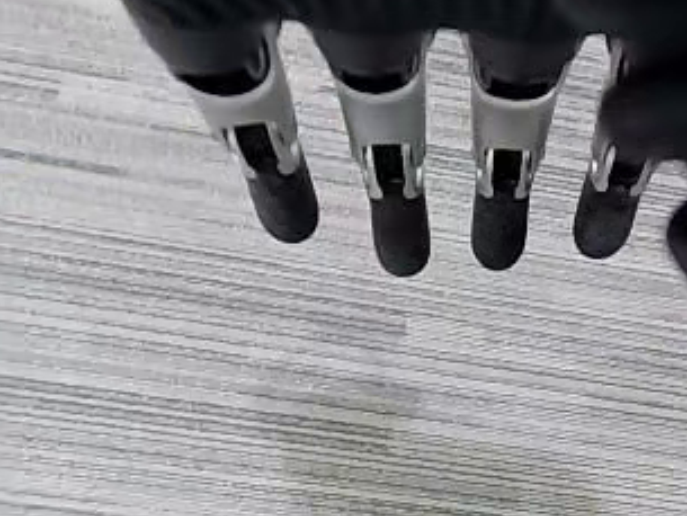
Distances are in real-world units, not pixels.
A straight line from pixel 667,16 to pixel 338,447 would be 22 in long.
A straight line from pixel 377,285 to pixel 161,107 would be 10 in long.
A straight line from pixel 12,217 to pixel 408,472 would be 15 in long.
